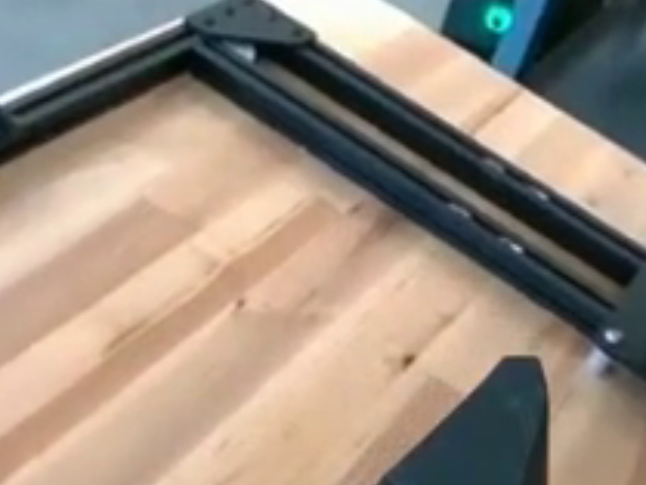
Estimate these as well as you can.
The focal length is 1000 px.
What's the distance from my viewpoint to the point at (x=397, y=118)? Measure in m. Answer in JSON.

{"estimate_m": 0.637}

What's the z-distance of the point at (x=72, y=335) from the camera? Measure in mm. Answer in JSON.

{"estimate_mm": 494}

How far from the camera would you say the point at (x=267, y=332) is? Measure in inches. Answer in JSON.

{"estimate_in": 20.4}

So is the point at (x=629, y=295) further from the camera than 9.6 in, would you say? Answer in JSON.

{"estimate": true}

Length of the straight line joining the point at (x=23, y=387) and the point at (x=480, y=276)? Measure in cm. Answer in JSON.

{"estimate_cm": 24.7}

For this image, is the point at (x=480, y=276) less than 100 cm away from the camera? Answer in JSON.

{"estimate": true}

